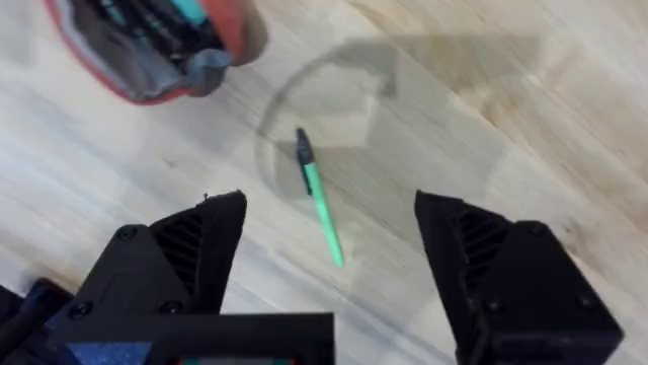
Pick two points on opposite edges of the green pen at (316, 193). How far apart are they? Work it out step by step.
True size ≈ 14.6 cm
Edges: (297, 129), (338, 267)
Size in pixels = √((338 - 297)² + (267 - 129)²) = 144 px
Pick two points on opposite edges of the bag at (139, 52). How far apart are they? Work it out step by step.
True size ≈ 13.8 cm
Edges: (73, 52), (261, 52)
Size in pixels = 261 - 73 = 188 px
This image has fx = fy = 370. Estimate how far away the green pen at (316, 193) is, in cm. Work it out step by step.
Depth = focal length · true size / size in pixels = 370 · 14.6 / 144 = 37.5 cm
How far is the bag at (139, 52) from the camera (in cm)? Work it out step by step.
Depth = focal length · true size / size in pixels = 370 · 13.8 / 188 = 27.2 cm
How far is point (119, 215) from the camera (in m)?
0.38
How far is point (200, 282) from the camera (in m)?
0.13
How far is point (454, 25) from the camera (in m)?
0.31
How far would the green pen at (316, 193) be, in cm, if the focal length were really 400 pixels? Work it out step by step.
Depth = focal length · true size / size in pixels = 400 · 14.6 / 144 = 40.6 cm
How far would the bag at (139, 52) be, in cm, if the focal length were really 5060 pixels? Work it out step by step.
Depth = focal length · true size / size in pixels = 5060 · 13.8 / 188 = 371.4 cm
